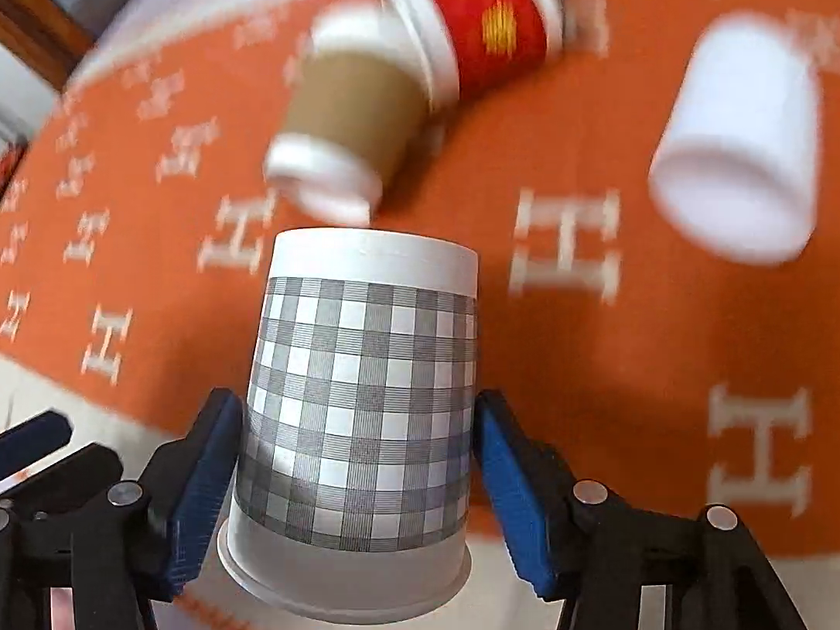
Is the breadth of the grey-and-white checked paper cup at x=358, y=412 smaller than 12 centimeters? yes
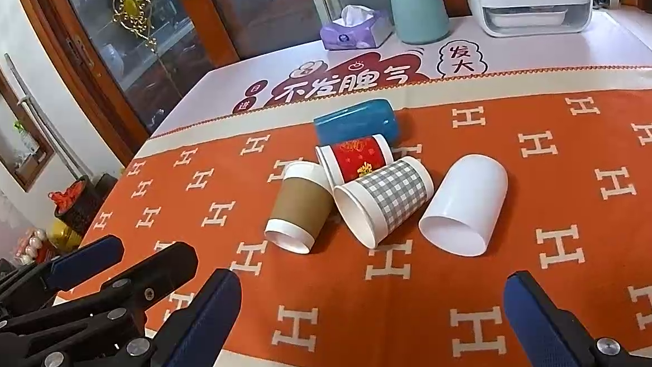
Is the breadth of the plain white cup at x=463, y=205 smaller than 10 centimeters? yes
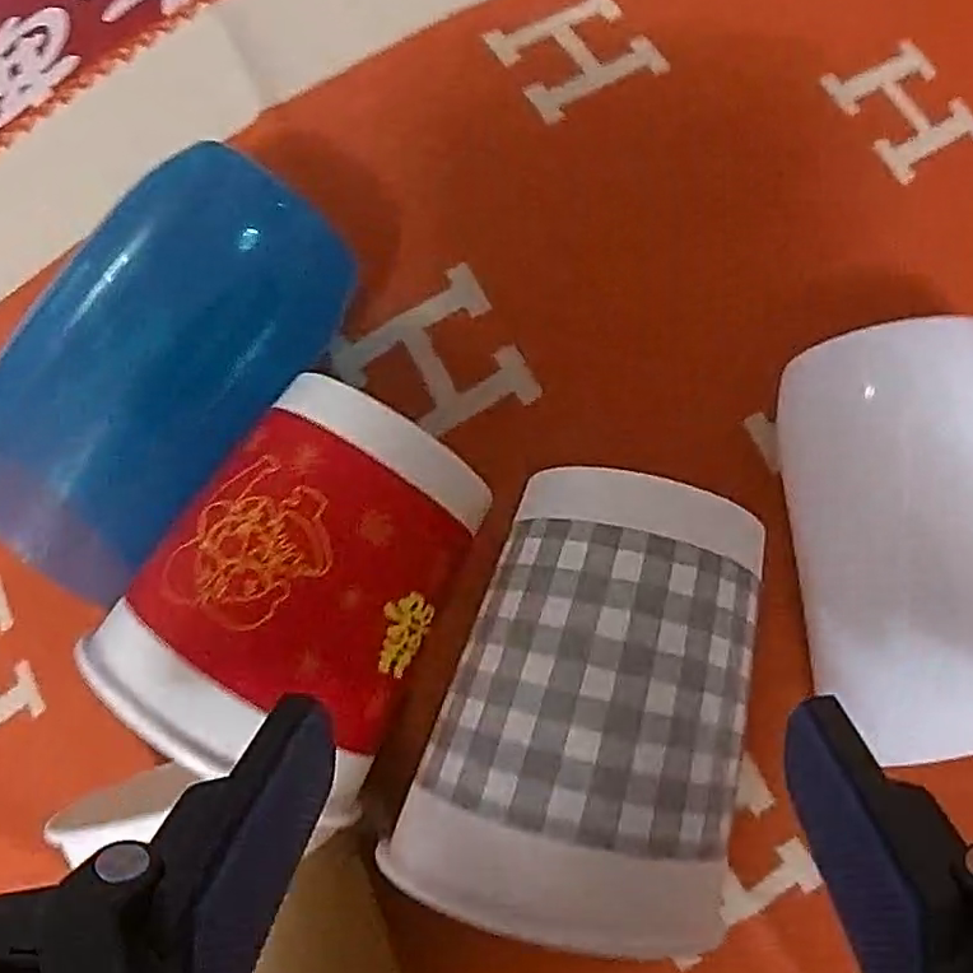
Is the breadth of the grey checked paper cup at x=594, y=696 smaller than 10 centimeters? yes
